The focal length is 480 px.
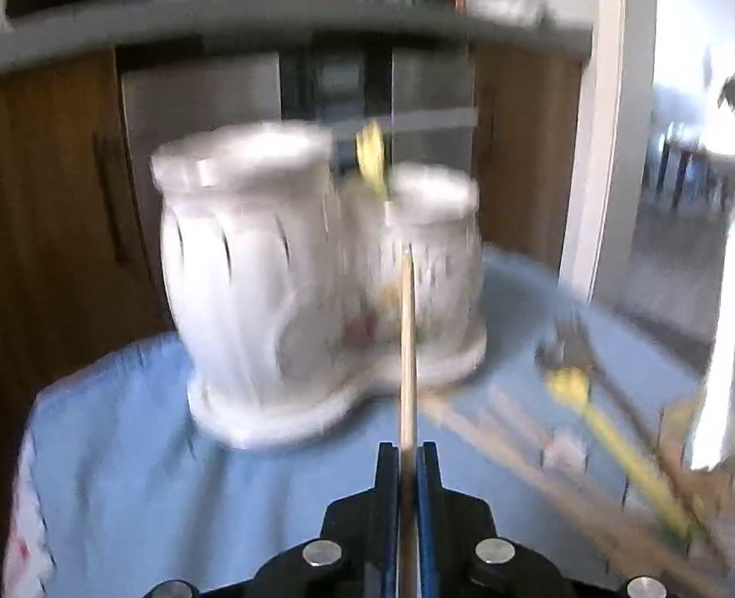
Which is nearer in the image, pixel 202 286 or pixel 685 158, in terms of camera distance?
pixel 202 286

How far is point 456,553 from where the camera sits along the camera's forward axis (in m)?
0.075

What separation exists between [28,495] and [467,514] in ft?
0.802

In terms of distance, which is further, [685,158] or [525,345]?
[685,158]

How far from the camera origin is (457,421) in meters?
0.265

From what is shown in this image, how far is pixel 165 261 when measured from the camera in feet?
0.683

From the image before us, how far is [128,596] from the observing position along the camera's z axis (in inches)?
6.19

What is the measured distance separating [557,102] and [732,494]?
100.7 centimetres

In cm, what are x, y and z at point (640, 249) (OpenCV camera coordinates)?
(123.5, -25.1, 193.6)

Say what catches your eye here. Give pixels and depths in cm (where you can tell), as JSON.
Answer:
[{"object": "thin pale wooden chopstick", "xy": [407, 339]}, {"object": "silver metal fork", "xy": [717, 363]}, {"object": "blue cloth", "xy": [112, 480], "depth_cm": 21.7}, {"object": "white ceramic double-pot holder", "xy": [284, 277], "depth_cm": 19.8}]

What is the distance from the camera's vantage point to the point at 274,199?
0.190 metres

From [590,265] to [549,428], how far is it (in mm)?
1069

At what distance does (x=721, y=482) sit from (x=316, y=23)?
625 millimetres

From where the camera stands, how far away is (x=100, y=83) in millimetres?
414

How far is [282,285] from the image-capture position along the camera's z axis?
0.654 ft

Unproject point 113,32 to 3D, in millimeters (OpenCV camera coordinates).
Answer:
(-258, -272, 380)

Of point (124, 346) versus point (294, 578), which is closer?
point (294, 578)

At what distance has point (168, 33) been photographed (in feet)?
1.416
